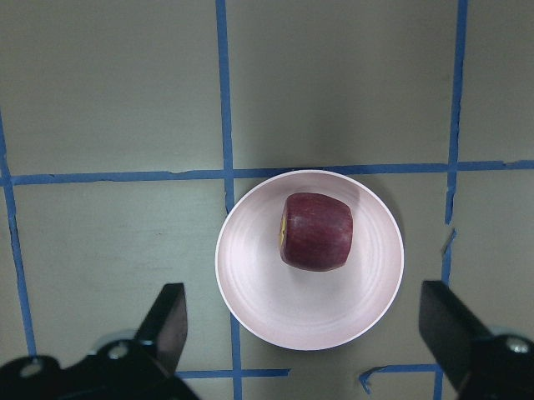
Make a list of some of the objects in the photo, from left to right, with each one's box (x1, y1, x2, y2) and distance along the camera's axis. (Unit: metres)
1. pink plate: [215, 170, 404, 350], 0.438 m
2. red apple: [280, 192, 353, 272], 0.349 m

